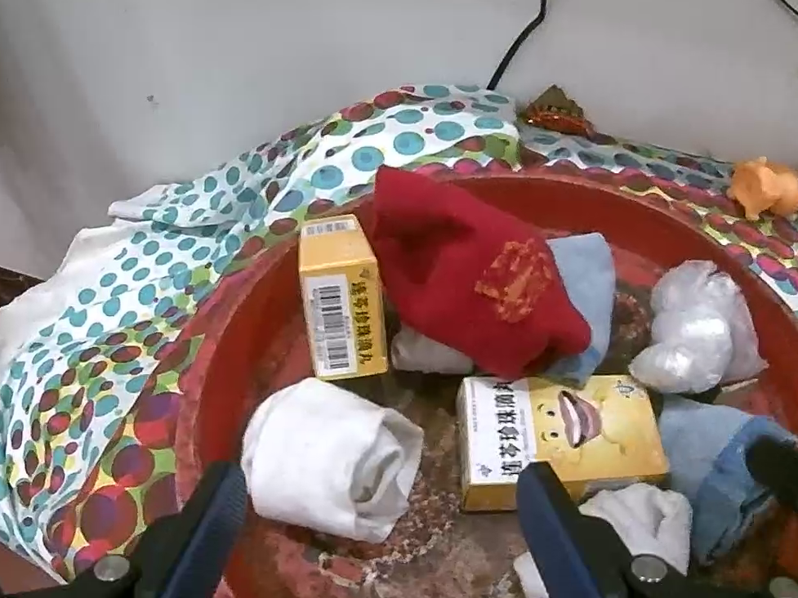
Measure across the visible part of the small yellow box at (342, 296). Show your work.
Physical span ≈ 3.2 cm
Edge pixels: (302, 302), (380, 292)
Apparent span = √((380 − 302)² + (302 − 292)²) = 79 px
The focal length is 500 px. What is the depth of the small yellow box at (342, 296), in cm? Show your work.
Distance from the camera = focal length × physical span ÷ apparent span = 500 × 3.2 ÷ 79 = 20.3 cm
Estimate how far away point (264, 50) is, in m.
0.487
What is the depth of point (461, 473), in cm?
22.0
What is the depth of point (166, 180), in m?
0.696
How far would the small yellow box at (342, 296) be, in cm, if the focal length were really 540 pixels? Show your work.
Distance from the camera = focal length × physical span ÷ apparent span = 540 × 3.2 ÷ 79 = 21.9 cm
